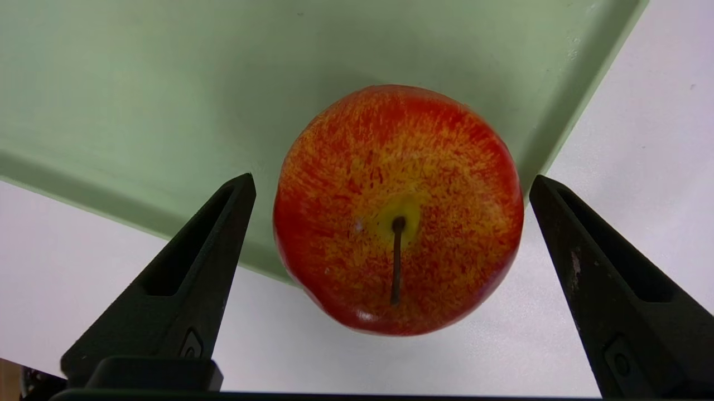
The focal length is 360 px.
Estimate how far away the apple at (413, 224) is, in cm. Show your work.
Real size ≈ 6.9 cm
Edges: (310, 122), (486, 297)
Apparent size = √((486 - 310)² + (297 - 122)²) = 248 px
Distance = focal length · real size / apparent size = 360 · 6.9 / 248 = 10.0 cm
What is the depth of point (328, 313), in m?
0.108
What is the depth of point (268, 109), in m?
0.155
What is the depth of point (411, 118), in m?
0.090
